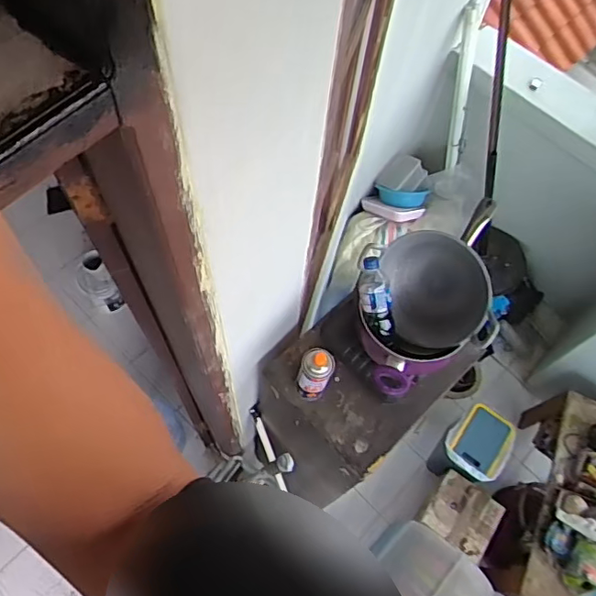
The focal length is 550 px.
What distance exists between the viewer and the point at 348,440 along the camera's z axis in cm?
128.1

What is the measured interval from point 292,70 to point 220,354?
0.527 metres

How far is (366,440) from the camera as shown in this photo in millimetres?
1299

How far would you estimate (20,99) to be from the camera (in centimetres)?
39.3

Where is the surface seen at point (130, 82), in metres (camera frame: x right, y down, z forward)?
(-0.128, -0.164, 0.421)

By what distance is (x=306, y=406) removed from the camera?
128.3cm

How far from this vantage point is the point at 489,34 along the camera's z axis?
1944 millimetres

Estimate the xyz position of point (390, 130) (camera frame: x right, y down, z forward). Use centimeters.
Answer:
(37.4, -67.9, 223.9)

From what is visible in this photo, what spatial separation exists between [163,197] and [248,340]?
2.582ft

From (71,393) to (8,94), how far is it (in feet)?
0.901

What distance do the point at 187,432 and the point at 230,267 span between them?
3.742 ft

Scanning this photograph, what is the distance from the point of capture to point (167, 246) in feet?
2.170

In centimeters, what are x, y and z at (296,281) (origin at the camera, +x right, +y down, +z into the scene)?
(-0.3, -3.5, 114.1)

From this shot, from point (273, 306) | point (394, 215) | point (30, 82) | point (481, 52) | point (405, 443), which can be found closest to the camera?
point (30, 82)

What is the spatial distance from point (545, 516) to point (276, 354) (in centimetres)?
192.3

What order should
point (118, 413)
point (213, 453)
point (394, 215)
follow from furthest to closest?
point (394, 215) > point (213, 453) > point (118, 413)

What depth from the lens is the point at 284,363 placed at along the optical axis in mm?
1321

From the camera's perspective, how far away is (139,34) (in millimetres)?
398

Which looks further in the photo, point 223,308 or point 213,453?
point 213,453

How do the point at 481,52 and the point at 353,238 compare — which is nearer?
the point at 481,52

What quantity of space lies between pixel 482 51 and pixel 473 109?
0.971ft

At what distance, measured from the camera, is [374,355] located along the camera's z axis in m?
1.220

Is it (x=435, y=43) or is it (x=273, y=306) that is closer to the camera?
(x=273, y=306)
